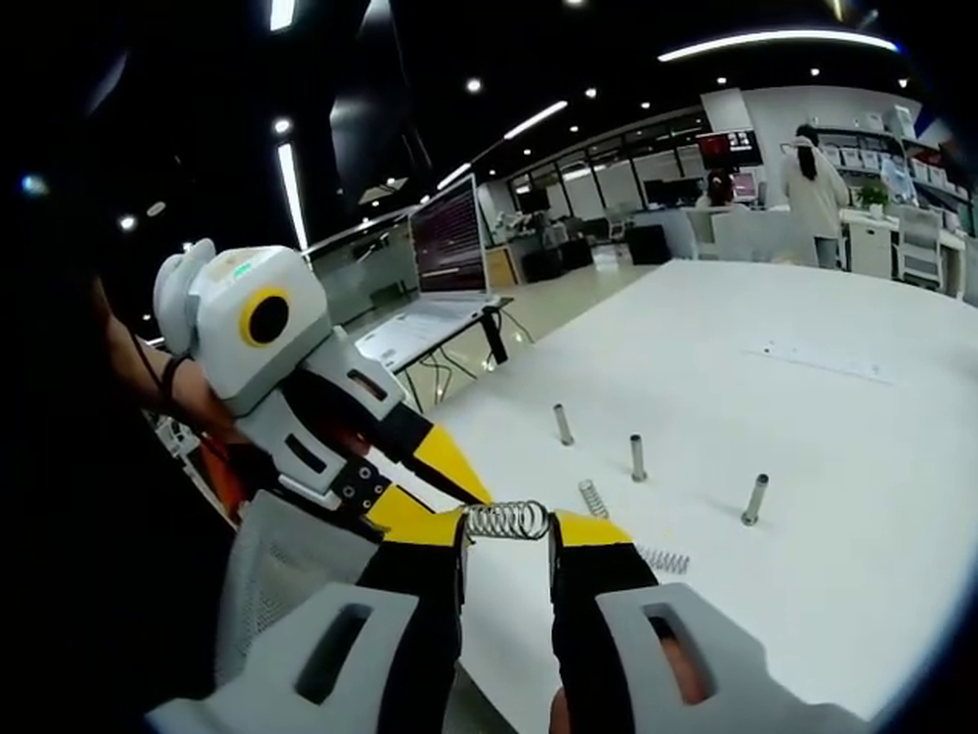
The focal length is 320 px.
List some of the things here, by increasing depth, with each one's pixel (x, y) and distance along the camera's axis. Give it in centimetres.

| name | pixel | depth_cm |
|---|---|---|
| metal cylindrical pin | [751, 516] | 20.2 |
| metal cylindrical pin | [637, 471] | 30.6 |
| computer monitor | [446, 233] | 63.7 |
| white chair | [700, 219] | 171.6 |
| computer monitor | [744, 184] | 201.2 |
| computer monitor | [680, 191] | 405.7 |
| white chair | [618, 216] | 472.8 |
| computer monitor | [535, 201] | 510.0 |

